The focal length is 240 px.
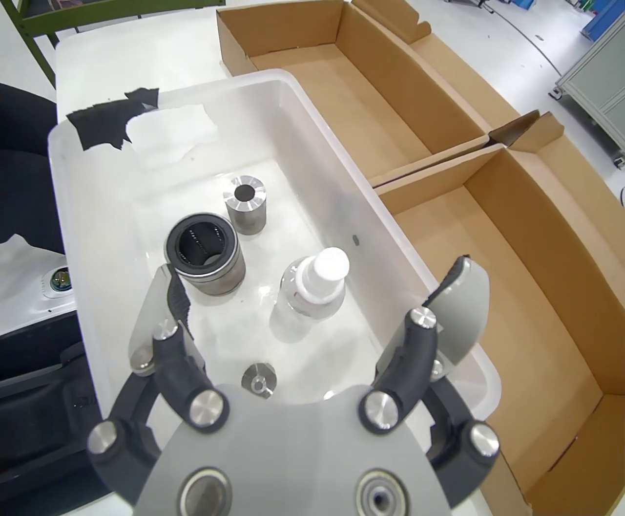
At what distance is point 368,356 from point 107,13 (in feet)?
3.810

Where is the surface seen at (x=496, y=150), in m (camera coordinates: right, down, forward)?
(0.217, -0.109, 0.247)

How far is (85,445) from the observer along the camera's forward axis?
39.2 centimetres

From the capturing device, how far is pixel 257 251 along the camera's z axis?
0.794 feet

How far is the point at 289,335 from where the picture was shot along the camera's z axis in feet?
0.707

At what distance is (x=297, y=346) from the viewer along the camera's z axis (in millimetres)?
213

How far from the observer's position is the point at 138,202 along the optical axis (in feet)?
0.803

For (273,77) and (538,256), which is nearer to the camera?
(273,77)

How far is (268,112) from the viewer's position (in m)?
0.232

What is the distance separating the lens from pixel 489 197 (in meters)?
0.283

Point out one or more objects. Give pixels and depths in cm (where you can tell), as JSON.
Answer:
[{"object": "small metal disc", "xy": [257, 382], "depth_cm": 15.8}, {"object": "small clear bottle", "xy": [318, 288]}, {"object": "smaller steel bushing", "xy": [246, 206], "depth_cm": 20.5}, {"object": "linear bearing", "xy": [205, 258]}]

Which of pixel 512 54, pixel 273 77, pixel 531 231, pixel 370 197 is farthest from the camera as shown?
pixel 512 54

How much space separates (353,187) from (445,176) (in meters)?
0.138

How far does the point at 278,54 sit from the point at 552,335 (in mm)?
535

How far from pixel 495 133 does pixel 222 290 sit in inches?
13.42

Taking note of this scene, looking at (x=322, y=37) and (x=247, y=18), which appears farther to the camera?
(x=322, y=37)

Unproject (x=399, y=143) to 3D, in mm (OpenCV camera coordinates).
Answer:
(135, -146, 322)

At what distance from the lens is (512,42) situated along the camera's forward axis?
6.926 ft
